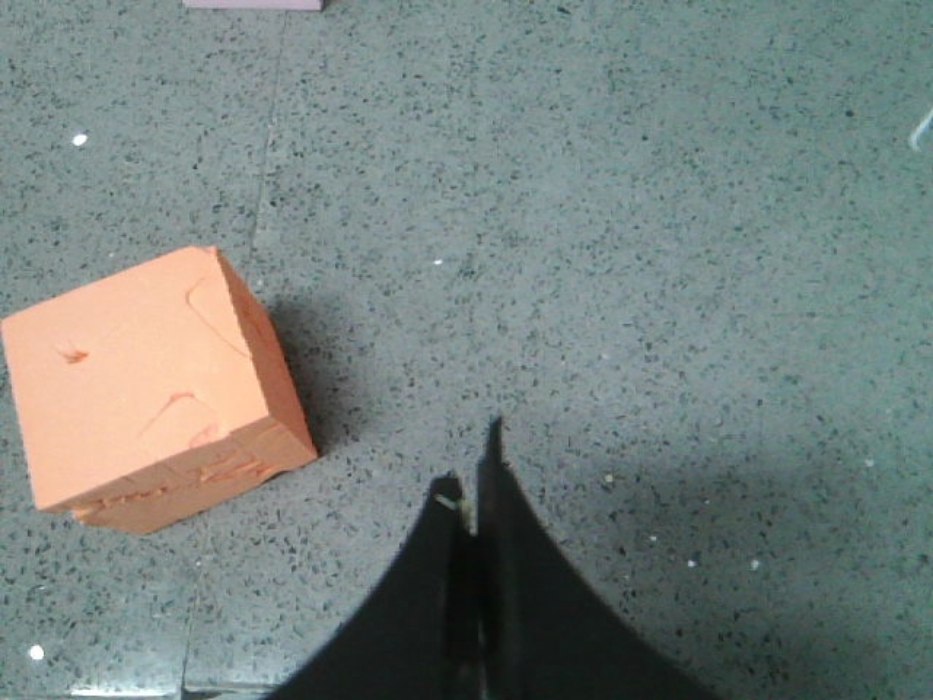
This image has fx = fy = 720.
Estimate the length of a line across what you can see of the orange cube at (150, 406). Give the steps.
Physical size ≈ 7.9 cm
Edge pixels: (102, 280), (191, 513)
Size in the image = √((191 - 102)² + (513 - 280)²) = 249 px
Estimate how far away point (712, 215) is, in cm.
28.0
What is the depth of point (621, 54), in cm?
31.2
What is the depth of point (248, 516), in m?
0.243
